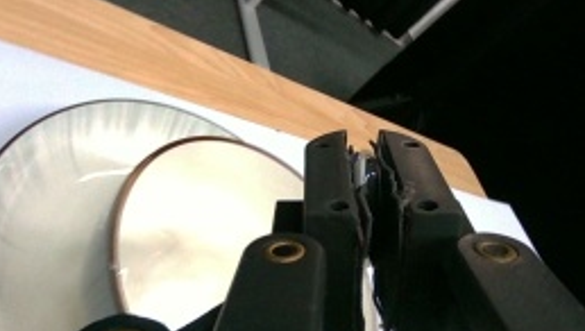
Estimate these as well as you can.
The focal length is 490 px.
Tell me how far into the scene the bowl near (187, 227) sits, measured from the camera. Measure in centimetres. Reply in plain English. Answer: Looking through the camera, the bowl near (187, 227) is about 18.6 centimetres away.
Tell me how far into the scene the spot at (348, 17) sits, measured from the camera. Measure in centimetres. Reply in plain English. Answer: Looking through the camera, the spot at (348, 17) is about 250.4 centimetres away.
Tell me how far into the scene the spot at (497, 146) sits, measured from the camera. Measure in centimetres. Reply in plain English. Answer: Looking through the camera, the spot at (497, 146) is about 130.1 centimetres away.
Tell me how far into the scene the spot at (180, 19) sits, measured from the camera. Measure in centimetres. Reply in plain English. Answer: Looking through the camera, the spot at (180, 19) is about 154.2 centimetres away.
